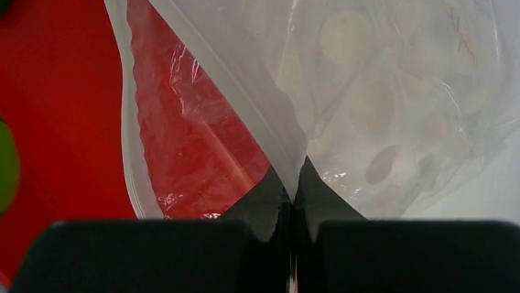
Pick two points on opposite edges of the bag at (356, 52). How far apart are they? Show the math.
Actual span ≈ 30.5 cm
Opposite edges: (121, 52), (513, 52)
Span in the image = 513 - 121 = 392 px
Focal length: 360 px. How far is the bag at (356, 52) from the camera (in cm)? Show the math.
Distance = focal length · actual span / span in the image = 360 · 30.5 / 392 = 28.0 cm
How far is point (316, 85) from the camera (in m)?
0.289
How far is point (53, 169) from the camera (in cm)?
38.3
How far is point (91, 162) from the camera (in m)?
0.370
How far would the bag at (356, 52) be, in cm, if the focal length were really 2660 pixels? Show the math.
Distance = focal length · actual span / span in the image = 2660 · 30.5 / 392 = 207.0 cm
